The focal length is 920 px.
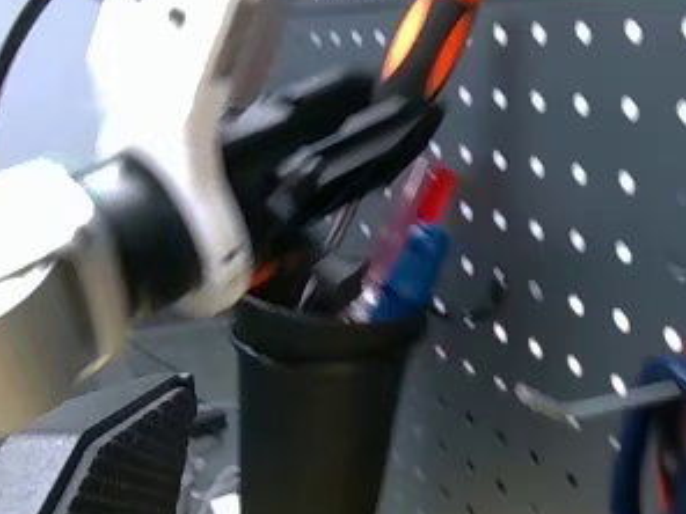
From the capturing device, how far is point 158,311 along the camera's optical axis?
28.2 cm

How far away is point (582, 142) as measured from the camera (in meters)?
0.305

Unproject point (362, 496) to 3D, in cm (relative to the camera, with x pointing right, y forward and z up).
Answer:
(0.9, 37.7, -10.1)

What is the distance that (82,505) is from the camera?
0.246 feet

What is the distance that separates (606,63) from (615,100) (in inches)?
0.50

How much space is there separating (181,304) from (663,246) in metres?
0.151

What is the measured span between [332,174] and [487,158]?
81 mm

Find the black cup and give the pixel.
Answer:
(311, 424)

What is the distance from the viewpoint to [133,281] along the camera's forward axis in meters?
0.270

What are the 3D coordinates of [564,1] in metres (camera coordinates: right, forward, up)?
(0.075, 0.309, 0.086)

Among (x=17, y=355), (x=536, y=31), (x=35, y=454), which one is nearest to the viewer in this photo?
(x=35, y=454)

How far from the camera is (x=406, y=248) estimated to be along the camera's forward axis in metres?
0.323

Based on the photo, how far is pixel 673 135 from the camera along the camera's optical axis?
10.57 inches

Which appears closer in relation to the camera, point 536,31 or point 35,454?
point 35,454

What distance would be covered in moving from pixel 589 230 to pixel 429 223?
5.7 cm

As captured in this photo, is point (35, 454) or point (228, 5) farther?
point (228, 5)

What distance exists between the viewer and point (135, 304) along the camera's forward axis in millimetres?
273

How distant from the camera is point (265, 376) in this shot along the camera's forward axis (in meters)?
0.340
